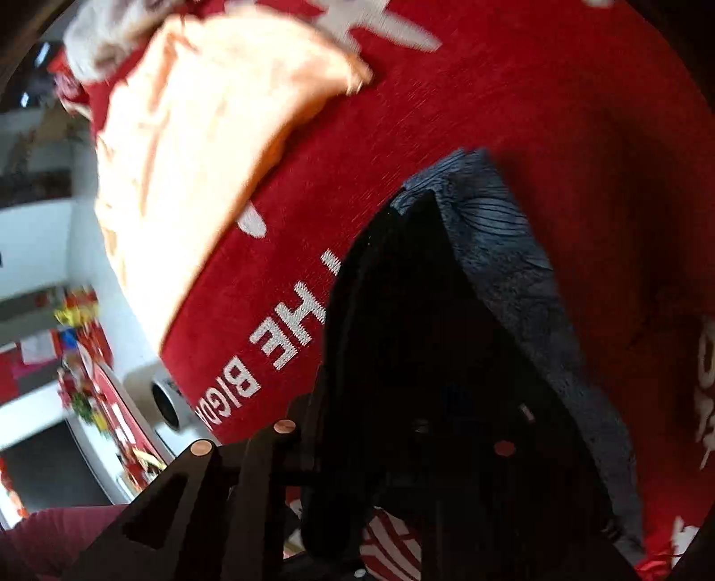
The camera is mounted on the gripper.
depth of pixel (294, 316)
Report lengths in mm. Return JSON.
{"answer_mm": 182}
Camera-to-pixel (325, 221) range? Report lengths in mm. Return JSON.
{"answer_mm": 164}
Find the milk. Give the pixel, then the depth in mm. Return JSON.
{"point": null, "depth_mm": null}
